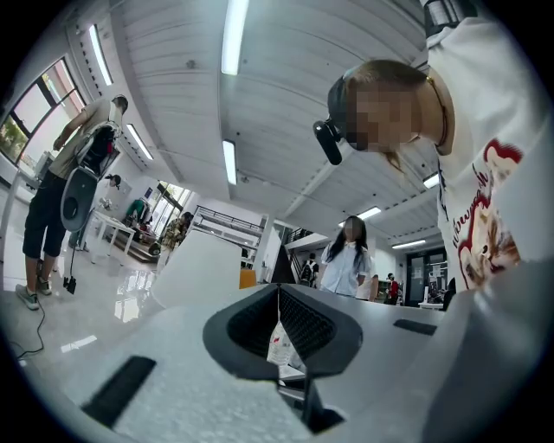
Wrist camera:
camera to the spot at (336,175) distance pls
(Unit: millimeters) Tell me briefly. The distance between the lens and the spot at (336,175) is 2358 mm.
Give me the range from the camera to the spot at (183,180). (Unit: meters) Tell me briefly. The camera is separated from the spot at (183,180) by 3.950 m.
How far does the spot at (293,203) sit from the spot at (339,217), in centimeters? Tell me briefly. The real-world distance between the spot at (339,217) and the spot at (293,203) is approximately 152.3 cm.
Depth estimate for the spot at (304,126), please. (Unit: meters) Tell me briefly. Looking through the camera, the spot at (304,126) is about 1.658 m away.
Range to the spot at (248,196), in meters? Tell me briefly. The range from the camera to the spot at (248,196) is 4.067 m.
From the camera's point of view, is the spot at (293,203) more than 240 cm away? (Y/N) Y
